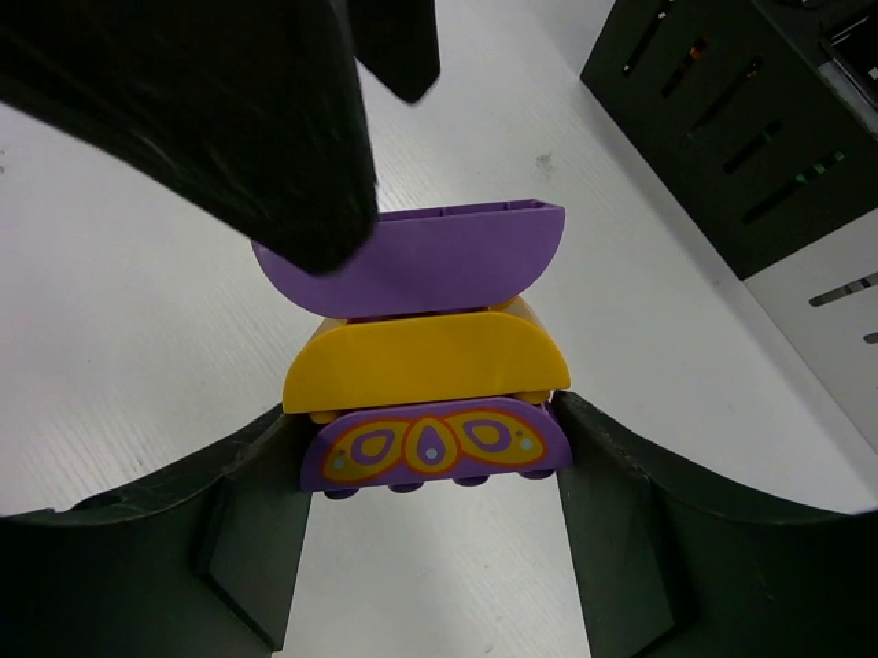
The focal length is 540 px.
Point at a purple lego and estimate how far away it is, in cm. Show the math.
Position in the image: (461, 257)
Opposite edges: (266, 276), (556, 249)
Size in pixels = √((556 - 266)² + (276 - 249)²) = 291 px
Physical size ≈ 6.1 cm
Distance from the camera = focal length × physical size / size in pixels = 540 × 6.1 / 291 = 11.3 cm
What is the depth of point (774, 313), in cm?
35.2
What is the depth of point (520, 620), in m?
0.298
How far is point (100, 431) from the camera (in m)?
0.304
